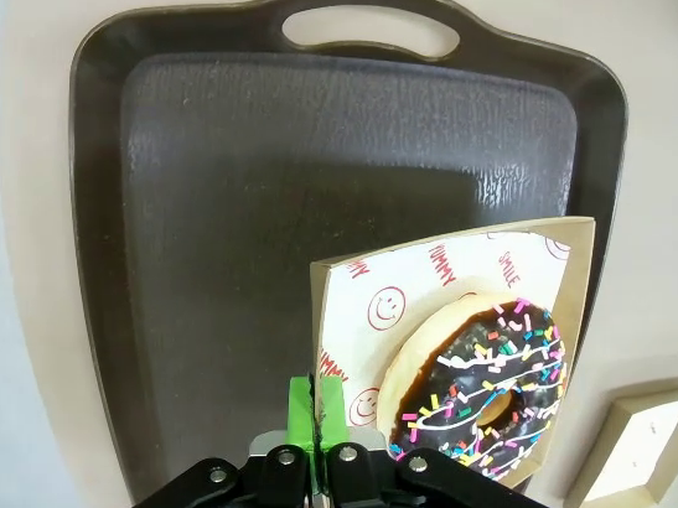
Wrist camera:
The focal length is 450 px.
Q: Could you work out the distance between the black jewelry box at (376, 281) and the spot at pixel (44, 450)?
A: can't see any black jewelry box
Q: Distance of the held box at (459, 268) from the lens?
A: around 6.4 inches
